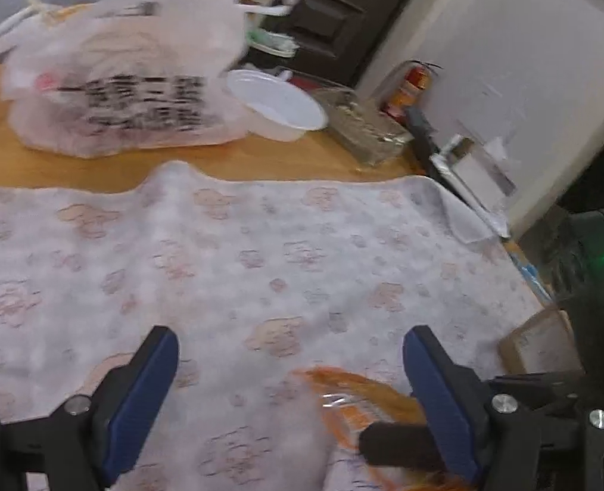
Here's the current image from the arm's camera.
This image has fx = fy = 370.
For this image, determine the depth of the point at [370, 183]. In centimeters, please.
47.6 centimeters.

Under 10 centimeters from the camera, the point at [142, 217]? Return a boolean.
False

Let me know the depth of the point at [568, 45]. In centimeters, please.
125.0 centimeters.

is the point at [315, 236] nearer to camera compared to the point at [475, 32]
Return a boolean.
True

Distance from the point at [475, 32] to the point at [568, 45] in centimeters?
59.7 centimeters.

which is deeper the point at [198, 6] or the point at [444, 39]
The point at [444, 39].

